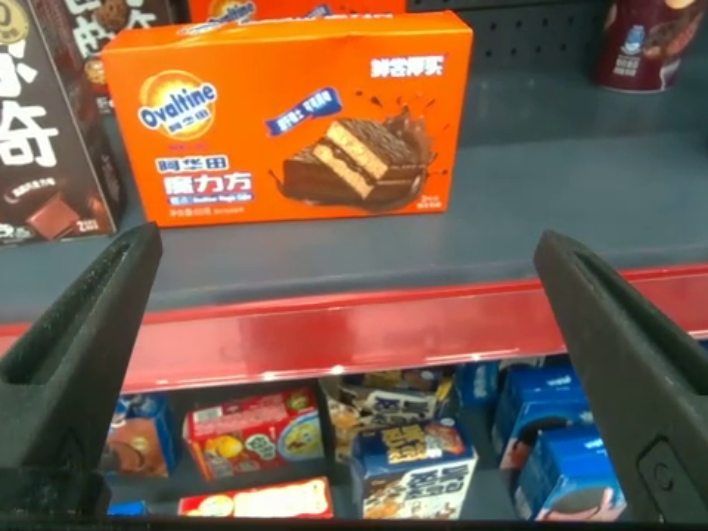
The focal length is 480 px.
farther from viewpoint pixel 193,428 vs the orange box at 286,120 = Pixel 193,428.
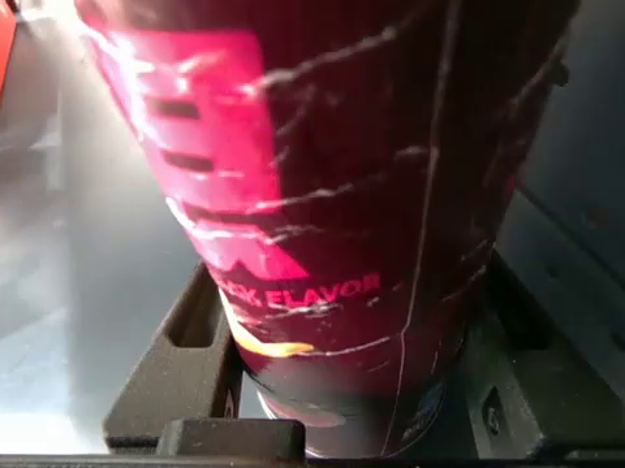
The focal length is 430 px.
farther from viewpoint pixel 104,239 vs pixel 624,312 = Pixel 104,239.
